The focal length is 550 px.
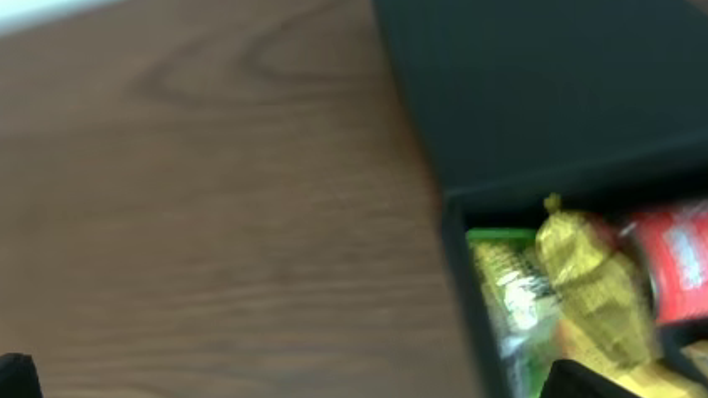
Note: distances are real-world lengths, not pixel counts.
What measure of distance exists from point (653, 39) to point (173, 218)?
0.353 meters

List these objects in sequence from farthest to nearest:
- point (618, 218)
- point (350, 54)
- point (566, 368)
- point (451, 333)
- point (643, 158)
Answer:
point (350, 54) > point (451, 333) > point (618, 218) > point (643, 158) > point (566, 368)

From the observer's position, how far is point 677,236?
30.7 cm

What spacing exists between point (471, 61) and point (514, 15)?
0.061m

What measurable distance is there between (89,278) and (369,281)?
215mm

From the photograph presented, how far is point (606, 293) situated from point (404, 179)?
0.149 meters

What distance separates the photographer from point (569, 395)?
0.091 m

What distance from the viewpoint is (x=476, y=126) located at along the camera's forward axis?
1.126 feet

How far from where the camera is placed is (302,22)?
1.475 feet

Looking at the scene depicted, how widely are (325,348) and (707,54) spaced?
0.300 meters

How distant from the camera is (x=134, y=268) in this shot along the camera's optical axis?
1.310ft

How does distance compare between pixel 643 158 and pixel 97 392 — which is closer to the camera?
pixel 643 158

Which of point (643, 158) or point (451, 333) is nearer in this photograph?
point (643, 158)

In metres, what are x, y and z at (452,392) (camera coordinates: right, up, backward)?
(0.062, -0.125, -0.364)

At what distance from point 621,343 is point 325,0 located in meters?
0.328

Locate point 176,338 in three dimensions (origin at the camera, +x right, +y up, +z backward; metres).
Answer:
(-0.130, -0.102, -0.383)

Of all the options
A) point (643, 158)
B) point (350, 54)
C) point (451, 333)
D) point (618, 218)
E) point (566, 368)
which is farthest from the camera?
point (350, 54)

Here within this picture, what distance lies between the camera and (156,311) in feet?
1.276

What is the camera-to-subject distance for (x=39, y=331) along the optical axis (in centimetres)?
39.0

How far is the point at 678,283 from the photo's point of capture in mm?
304

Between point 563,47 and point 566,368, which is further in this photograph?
point 563,47

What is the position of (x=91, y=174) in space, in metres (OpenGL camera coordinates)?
(-0.217, 0.020, -0.424)

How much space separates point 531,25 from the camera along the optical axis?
402 mm
